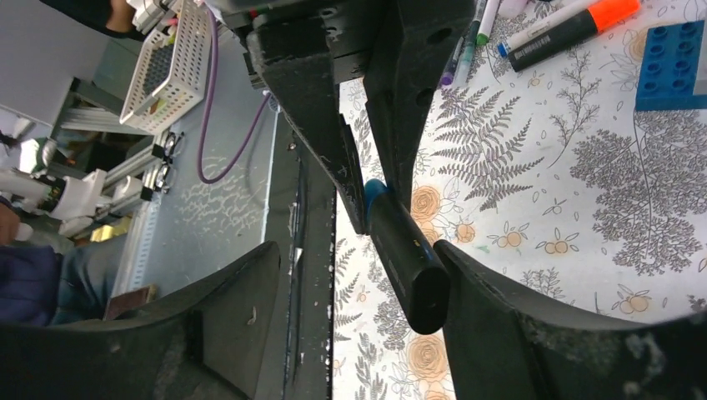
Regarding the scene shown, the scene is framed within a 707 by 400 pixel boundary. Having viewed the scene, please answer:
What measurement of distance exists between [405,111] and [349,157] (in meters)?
0.030

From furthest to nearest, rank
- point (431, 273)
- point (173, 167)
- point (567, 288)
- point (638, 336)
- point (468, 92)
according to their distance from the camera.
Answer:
1. point (173, 167)
2. point (468, 92)
3. point (567, 288)
4. point (431, 273)
5. point (638, 336)

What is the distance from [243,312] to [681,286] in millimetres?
283

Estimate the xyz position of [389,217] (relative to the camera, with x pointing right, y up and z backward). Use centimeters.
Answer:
(1.3, -0.5, -14.5)

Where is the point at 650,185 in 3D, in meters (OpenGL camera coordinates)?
(0.218, 0.014, -0.265)

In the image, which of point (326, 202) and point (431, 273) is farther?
point (326, 202)

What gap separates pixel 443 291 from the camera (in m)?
0.105

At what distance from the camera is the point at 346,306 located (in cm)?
38.9

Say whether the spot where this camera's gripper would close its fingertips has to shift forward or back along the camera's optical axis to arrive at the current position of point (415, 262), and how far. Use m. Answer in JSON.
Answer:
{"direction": "back", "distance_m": 0.043}

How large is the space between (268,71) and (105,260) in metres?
0.900

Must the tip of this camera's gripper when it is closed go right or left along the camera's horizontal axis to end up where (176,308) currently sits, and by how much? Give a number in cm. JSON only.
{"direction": "left", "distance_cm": 3.9}

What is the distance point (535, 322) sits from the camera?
66 mm

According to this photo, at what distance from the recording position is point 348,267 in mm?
404

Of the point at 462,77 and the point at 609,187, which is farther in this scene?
the point at 462,77

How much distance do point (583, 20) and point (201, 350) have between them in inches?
15.50

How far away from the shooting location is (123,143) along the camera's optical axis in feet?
9.387

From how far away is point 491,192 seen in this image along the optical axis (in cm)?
33.5

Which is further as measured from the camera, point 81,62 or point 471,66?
point 81,62

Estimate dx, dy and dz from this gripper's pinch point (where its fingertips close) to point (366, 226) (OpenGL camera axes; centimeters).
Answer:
(0.6, 0.7, -3.4)

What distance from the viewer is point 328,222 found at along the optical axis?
1.457 feet

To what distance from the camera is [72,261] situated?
86.9cm

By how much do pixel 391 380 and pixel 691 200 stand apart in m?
0.274

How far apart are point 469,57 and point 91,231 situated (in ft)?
3.253

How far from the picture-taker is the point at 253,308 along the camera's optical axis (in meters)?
0.111

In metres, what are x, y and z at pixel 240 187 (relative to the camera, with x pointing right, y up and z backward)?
(-0.187, 0.026, -0.580)

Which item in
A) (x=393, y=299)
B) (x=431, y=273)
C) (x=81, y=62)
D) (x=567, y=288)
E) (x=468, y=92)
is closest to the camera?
(x=431, y=273)

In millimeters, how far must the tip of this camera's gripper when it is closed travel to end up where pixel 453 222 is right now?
220
